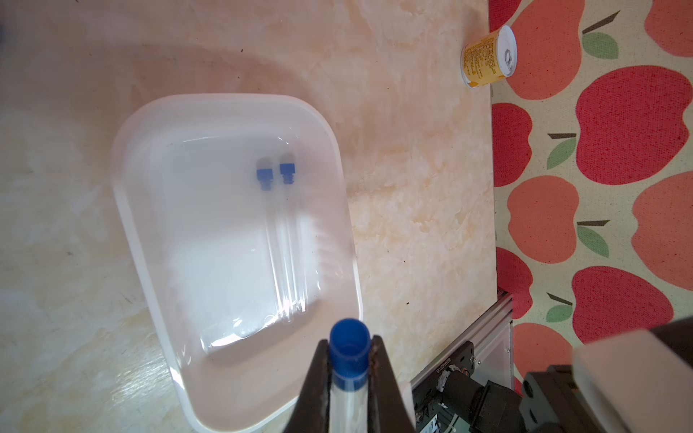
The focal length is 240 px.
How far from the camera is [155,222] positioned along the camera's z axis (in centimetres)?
20.3

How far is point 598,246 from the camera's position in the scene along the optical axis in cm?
48.3

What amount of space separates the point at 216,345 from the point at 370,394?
8.61 inches

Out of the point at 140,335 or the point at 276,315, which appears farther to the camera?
the point at 276,315

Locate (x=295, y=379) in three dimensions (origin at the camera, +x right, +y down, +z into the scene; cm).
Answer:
(-4.6, 15.7, 24.2)

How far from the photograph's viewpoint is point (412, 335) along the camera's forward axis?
0.409 metres

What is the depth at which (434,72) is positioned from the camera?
15.90 inches

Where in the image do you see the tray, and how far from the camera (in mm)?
[130,224], 146 mm

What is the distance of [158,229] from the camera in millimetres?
205

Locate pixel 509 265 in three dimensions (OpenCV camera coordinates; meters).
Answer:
(0.434, 0.129, 0.628)

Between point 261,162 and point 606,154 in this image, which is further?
point 606,154

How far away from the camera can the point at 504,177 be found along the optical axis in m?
0.597

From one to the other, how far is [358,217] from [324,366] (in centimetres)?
25.7

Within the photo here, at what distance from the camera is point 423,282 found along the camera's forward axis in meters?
0.419

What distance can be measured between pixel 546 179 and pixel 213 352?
26.55 inches

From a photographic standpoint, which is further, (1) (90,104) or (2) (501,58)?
(2) (501,58)

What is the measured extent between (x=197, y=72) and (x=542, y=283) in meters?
0.756

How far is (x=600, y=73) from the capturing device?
1.442 feet
